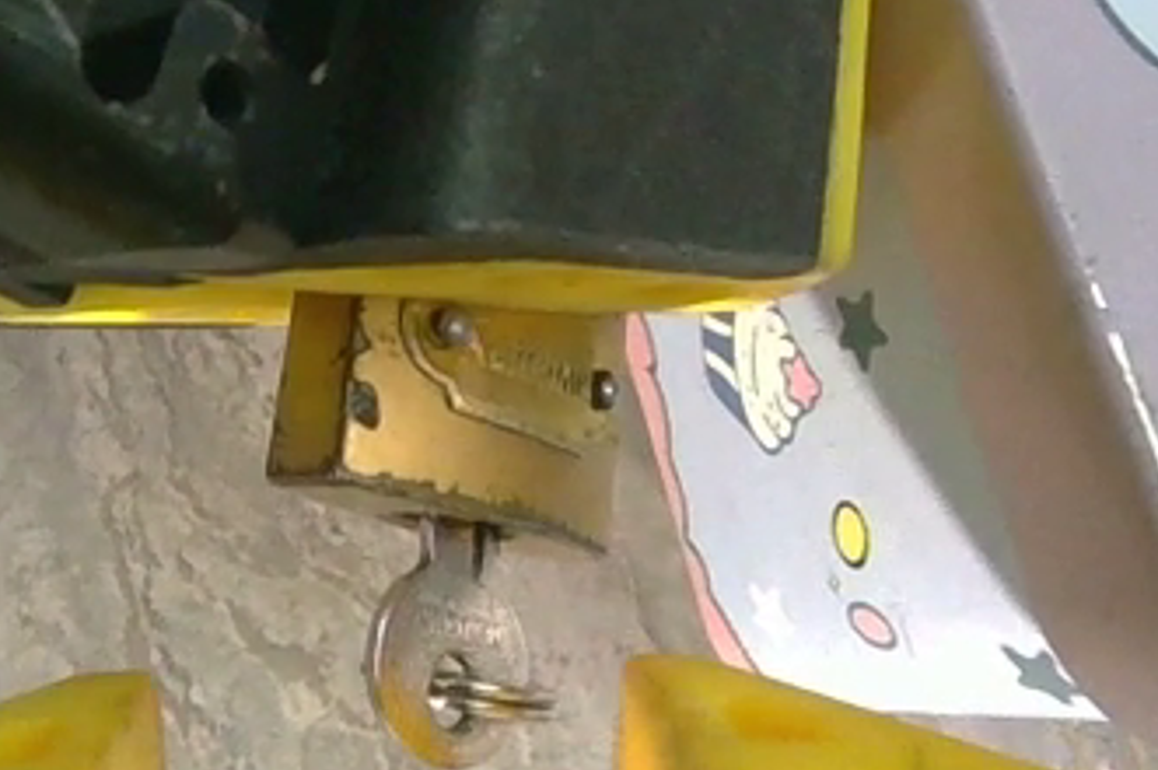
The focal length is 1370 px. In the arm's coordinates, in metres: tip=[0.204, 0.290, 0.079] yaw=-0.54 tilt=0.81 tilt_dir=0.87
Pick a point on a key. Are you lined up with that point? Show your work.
Key: at (449, 656)
Spot straight below the gripper: (378, 732)
Gap right in the picture ≈ 0.006 m
Gap up in the picture ≈ 0.005 m
Picture right, in the arm's axes = (cos(yaw), sin(yaw)) = (cos(-0.54), sin(-0.54)) = (0.858, -0.514)
Picture up, in the arm's axes = (-sin(yaw), cos(yaw)) = (0.514, 0.858)
Move = gap right × picture right + gap up × picture up = 0.006 × (0.858, -0.514) + 0.005 × (0.514, 0.858) = (0.008, 0.001) m
Goal = tip + move = (0.204, 0.290) + (0.008, 0.001) = (0.212, 0.291) m
Distance to move = √(0.008² + 0.001²) = 0.008 m
Lined up (within 0.02 m)? 0.008 < 0.02, so yes
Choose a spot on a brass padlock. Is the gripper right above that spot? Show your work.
Brass padlock: at (449, 428)
Spot straight below the gripper: (378, 732)
Gap right in the picture ≈ 0.003 m
Gap up in the picture ≈ 0.020 m
Picture right, in the arm's axes = (cos(yaw), sin(yaw)) = (cos(-0.54), sin(-0.54)) = (0.858, -0.514)
Picture up, in the arm's axes = (-sin(yaw), cos(yaw)) = (0.514, 0.858)
Move = gap right × picture right + gap up × picture up = 0.003 × (0.858, -0.514) + 0.020 × (0.514, 0.858) = (0.013, 0.016) m
Goal = tip + move = (0.204, 0.290) + (0.013, 0.016) = (0.217, 0.306) m
Distance to move = √(0.013² + 0.016²) = 0.021 m
Lined up (within 0.02 m)? 0.021 ≥ 0.02, so no
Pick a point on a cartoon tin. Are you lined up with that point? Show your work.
Cartoon tin: at (1107, 1)
Spot straight below the gripper: (378, 732)
Gap right in the picture ≈ 0.054 m
Gap up in the picture ≈ 0.051 m
Picture right, in the arm's axes = (cos(yaw), sin(yaw)) = (cos(-0.54), sin(-0.54)) = (0.858, -0.514)
Picture up, in the arm's axes = (-sin(yaw), cos(yaw)) = (0.514, 0.858)
Move = gap right × picture right + gap up × picture up = 0.054 × (0.858, -0.514) + 0.051 × (0.514, 0.858) = (0.073, 0.016) m
Goal = tip + move = (0.204, 0.290) + (0.073, 0.016) = (0.277, 0.306) m
Distance to move = √(0.073² + 0.016²) = 0.075 m
Lined up (within 0.02 m)? 0.075 ≥ 0.02, so no
